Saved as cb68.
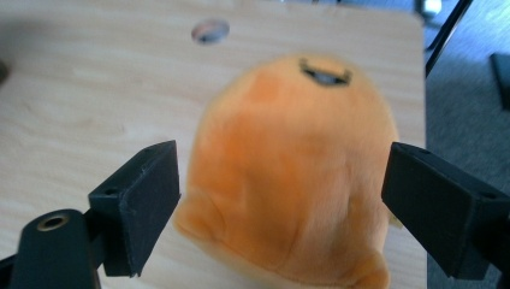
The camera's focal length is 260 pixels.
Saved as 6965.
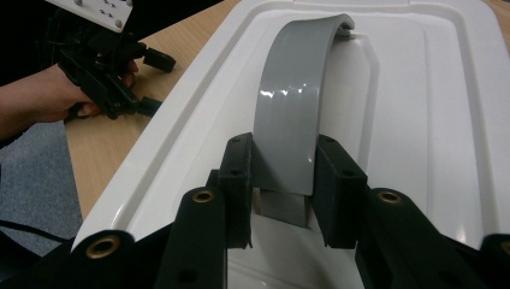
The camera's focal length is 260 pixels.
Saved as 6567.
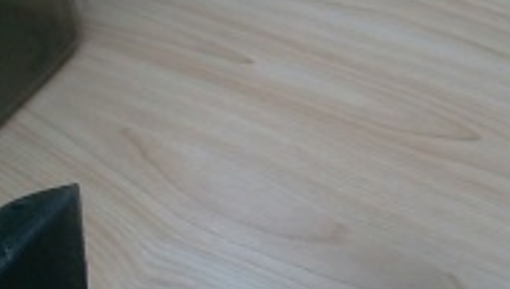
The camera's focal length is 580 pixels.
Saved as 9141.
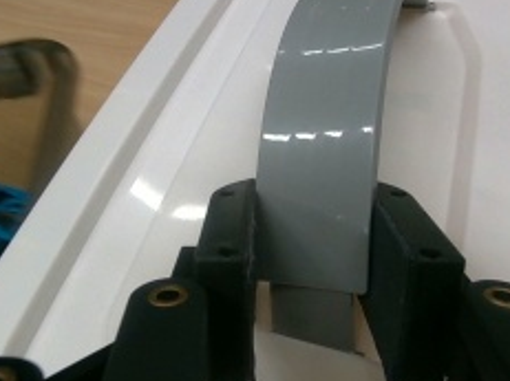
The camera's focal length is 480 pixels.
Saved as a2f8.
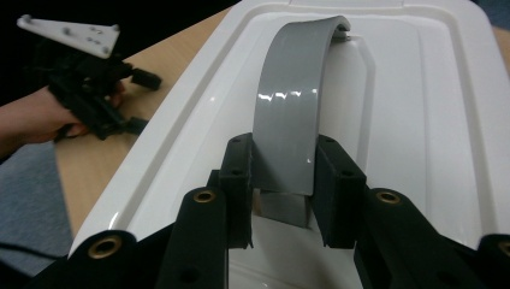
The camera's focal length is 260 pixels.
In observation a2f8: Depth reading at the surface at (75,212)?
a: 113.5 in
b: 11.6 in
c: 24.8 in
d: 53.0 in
b
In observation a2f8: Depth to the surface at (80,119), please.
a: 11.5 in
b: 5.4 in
a
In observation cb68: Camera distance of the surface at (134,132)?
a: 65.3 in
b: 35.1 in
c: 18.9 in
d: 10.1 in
d
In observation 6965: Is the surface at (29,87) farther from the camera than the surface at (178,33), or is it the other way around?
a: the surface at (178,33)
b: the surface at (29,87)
a
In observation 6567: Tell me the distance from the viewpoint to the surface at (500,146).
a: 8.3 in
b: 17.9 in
a
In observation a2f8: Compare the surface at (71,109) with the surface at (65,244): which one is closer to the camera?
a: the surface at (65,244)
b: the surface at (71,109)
b
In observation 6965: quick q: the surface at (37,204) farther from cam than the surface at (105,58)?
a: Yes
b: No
a
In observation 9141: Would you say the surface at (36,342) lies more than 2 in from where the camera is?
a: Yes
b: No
a
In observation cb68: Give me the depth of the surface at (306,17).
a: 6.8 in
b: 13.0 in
b
